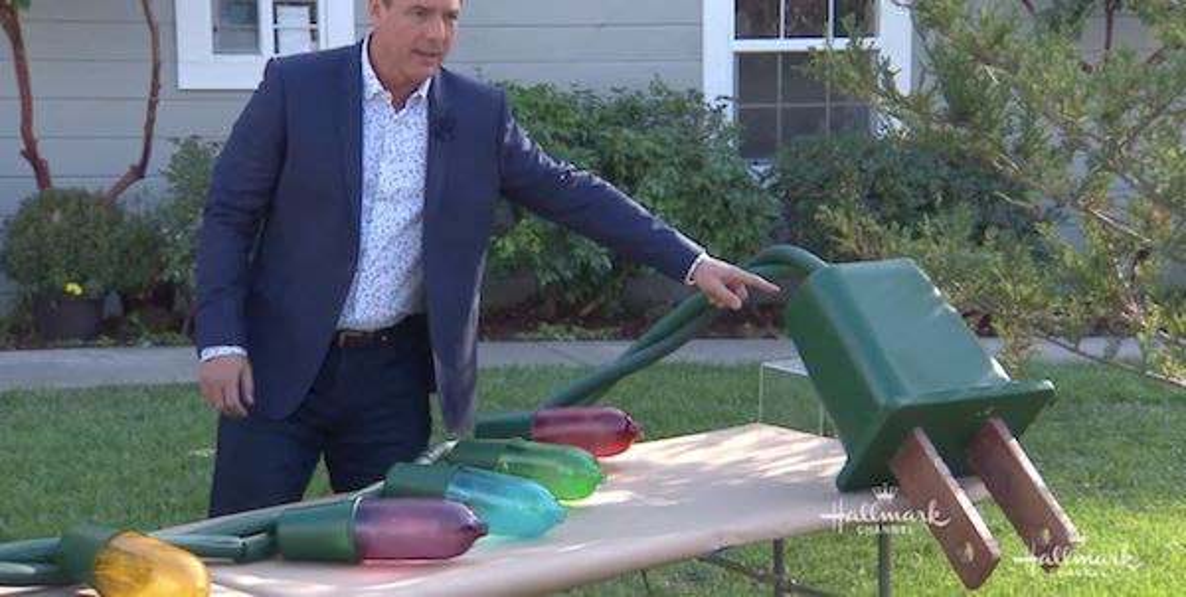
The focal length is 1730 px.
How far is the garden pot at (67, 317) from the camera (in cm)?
896.9
